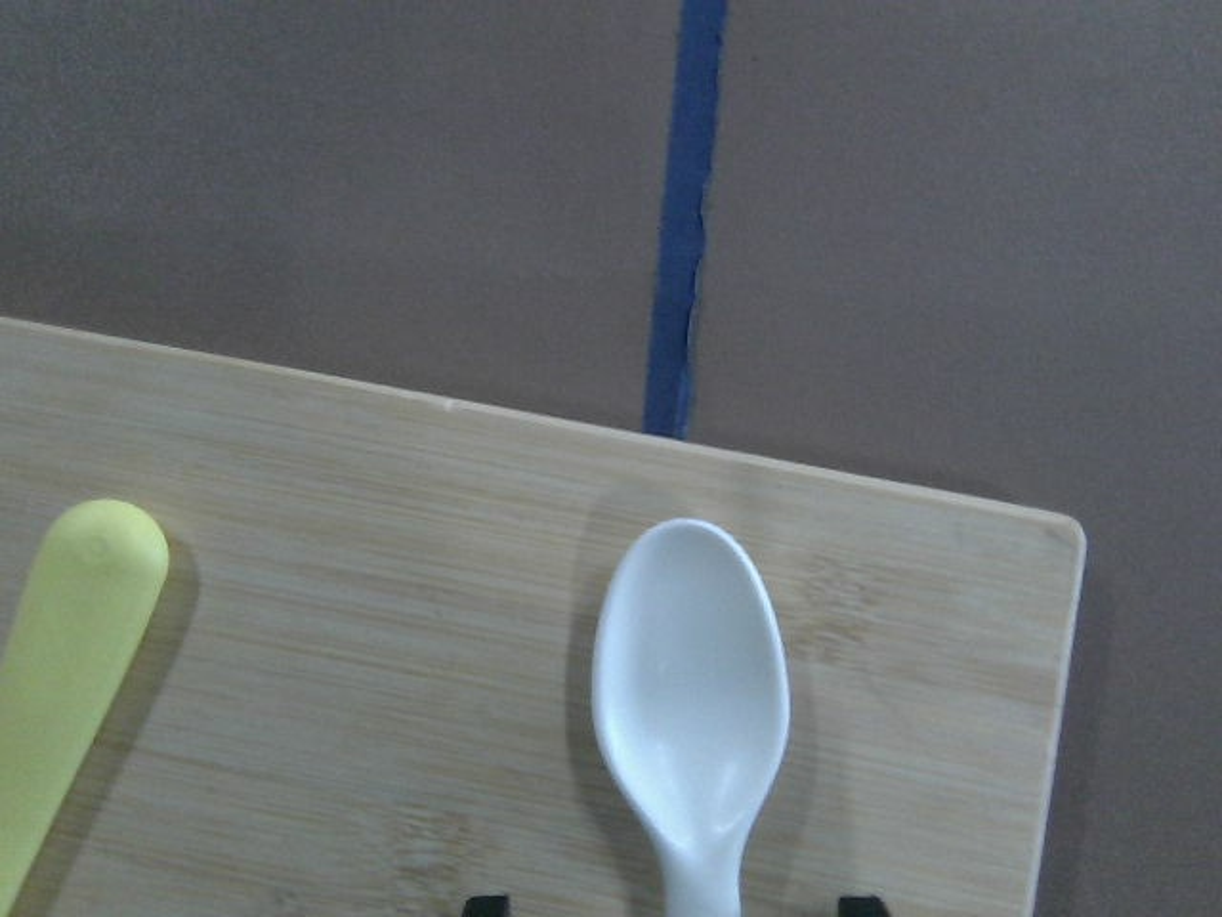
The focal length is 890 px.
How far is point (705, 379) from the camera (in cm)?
18.0
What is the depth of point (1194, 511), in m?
0.175
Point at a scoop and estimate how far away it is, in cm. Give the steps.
Position in the image: (690, 654)
Endpoints: (594, 718), (787, 718)
Apparent span = 787 - 594 = 193 px
True span ~ 3.3 cm
Distance from the camera = focal length * true span / apparent span = 890 * 3.3 / 193 = 15.2 cm
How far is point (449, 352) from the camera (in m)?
0.182
